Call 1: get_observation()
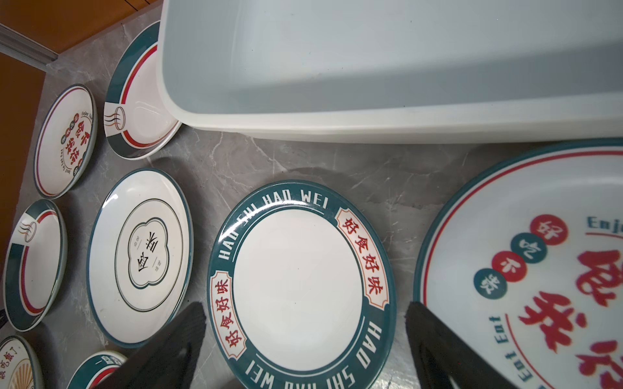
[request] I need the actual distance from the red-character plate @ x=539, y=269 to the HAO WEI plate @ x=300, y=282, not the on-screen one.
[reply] About 0.170 m.
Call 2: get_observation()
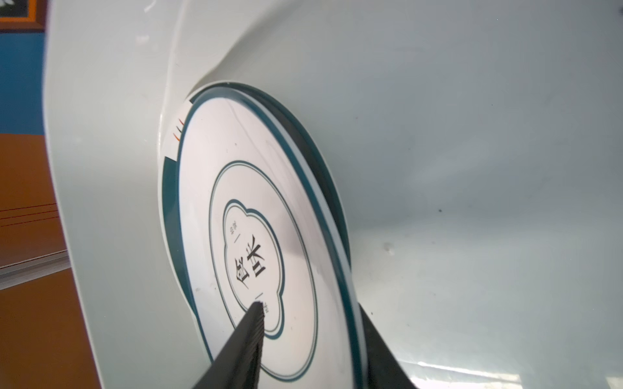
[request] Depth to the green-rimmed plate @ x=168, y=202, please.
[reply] About 0.201 m.
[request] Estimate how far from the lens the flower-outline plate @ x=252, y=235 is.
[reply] About 0.139 m.
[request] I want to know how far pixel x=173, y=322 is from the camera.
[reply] About 0.220 m.
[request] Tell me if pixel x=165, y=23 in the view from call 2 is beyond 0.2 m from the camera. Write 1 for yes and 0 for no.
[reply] 0
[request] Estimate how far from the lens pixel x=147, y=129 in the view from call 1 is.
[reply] About 0.330 m.
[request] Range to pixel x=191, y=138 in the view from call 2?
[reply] About 0.157 m.
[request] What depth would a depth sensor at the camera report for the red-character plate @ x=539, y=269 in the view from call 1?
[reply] About 0.140 m.
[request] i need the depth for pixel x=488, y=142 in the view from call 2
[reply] About 0.085 m.
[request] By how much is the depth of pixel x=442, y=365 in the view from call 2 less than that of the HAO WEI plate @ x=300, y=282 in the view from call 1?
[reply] 0.091 m.
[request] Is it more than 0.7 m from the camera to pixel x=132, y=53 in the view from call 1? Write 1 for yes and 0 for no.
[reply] 0
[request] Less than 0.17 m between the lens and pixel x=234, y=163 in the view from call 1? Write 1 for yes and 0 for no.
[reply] 0
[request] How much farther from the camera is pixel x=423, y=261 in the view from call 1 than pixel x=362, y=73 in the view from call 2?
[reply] 0.043 m.
